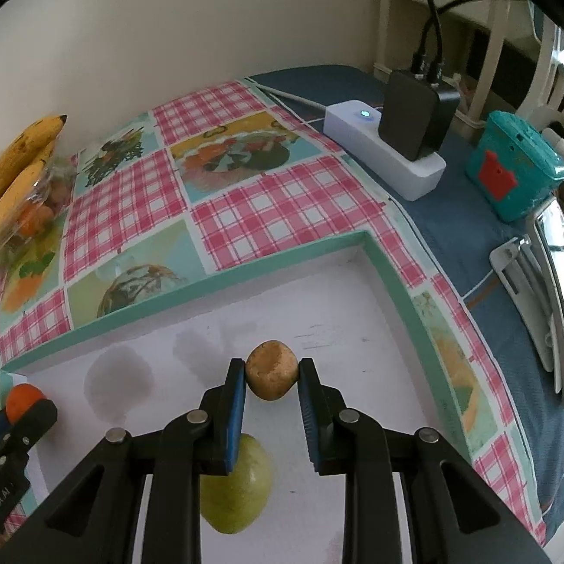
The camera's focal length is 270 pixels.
Is the small brown fruit near 272,370 thinner than 0.5 inches in width?
(1) Yes
(2) No
=> 2
On screen, is the green fruit near 242,490 positioned down or up compared with the small brown fruit near 272,370?
(1) up
(2) down
=> 2
